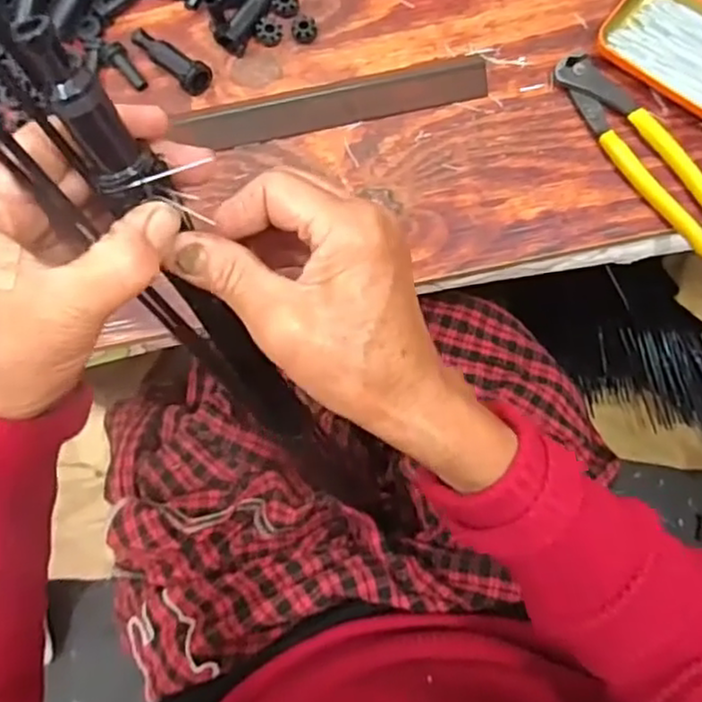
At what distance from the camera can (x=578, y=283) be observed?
1.094 meters

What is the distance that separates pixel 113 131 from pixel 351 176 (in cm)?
24.8

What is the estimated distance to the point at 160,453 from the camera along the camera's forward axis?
22.77 inches

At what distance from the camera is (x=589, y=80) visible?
1.493 ft

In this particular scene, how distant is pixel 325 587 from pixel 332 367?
0.947 ft

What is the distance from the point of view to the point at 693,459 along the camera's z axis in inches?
46.56

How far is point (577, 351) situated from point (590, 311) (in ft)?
0.217

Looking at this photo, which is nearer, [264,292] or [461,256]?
[264,292]

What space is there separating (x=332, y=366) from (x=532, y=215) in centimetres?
24.6

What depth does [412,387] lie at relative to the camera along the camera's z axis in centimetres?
28.2

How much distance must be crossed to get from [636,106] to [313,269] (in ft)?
1.015

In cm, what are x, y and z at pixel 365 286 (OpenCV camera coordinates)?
(0.7, -2.8, 27.2)

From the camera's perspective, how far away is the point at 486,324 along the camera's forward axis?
0.579 meters

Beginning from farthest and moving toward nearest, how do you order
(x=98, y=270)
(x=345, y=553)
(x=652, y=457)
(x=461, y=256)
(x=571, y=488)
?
(x=652, y=457)
(x=345, y=553)
(x=461, y=256)
(x=571, y=488)
(x=98, y=270)

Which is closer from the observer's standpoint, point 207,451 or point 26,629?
point 26,629

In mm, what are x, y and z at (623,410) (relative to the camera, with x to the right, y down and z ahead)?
(459, 88, 1170)

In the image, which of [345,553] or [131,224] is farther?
[345,553]

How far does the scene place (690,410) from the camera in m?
1.109

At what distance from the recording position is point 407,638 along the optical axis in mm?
483

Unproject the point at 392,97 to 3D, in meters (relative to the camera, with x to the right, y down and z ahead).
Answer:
(0.031, -0.184, 0.470)

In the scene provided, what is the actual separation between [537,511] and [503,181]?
246 millimetres

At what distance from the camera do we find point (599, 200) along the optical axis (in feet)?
1.499

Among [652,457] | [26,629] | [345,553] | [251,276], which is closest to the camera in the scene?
[251,276]
